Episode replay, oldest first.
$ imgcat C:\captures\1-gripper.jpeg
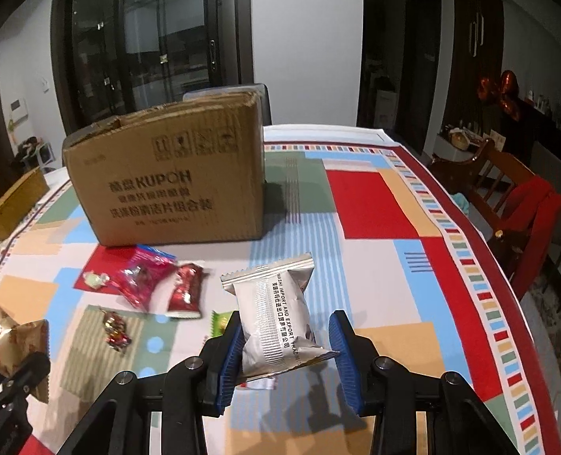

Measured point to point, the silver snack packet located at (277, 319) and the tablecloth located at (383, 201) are 29.7 centimetres apart.
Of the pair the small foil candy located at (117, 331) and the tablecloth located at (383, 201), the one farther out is the tablecloth.
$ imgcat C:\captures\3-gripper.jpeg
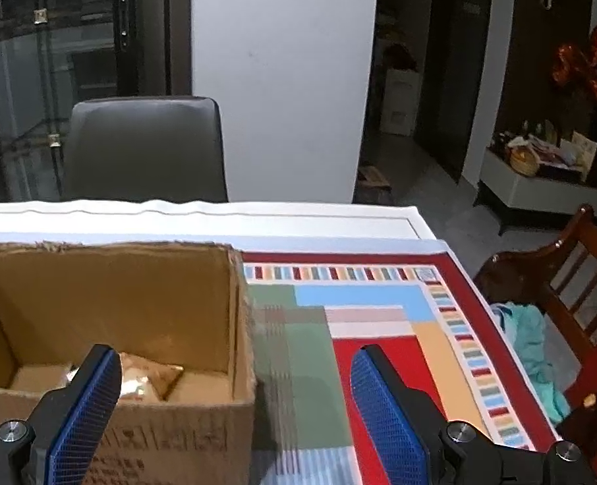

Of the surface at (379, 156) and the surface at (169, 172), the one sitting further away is the surface at (379, 156).
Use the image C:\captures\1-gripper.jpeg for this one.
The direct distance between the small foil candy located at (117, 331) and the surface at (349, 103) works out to 144.5 centimetres.
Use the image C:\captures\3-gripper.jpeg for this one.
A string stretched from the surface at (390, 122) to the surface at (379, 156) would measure 59.5 centimetres.
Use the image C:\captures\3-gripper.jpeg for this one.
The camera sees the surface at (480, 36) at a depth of 227.4 centimetres.
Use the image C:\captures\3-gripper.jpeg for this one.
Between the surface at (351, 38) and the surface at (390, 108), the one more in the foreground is the surface at (351, 38).
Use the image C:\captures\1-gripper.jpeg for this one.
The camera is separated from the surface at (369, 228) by 28.8 centimetres.
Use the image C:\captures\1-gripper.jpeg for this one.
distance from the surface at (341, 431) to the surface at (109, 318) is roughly 22.2 centimetres
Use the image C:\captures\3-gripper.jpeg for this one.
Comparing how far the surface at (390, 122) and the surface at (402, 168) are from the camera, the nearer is the surface at (402, 168).
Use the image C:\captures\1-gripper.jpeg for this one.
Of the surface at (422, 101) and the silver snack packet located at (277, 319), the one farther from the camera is the surface at (422, 101).
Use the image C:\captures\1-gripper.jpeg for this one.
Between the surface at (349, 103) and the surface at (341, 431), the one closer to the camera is the surface at (341, 431).
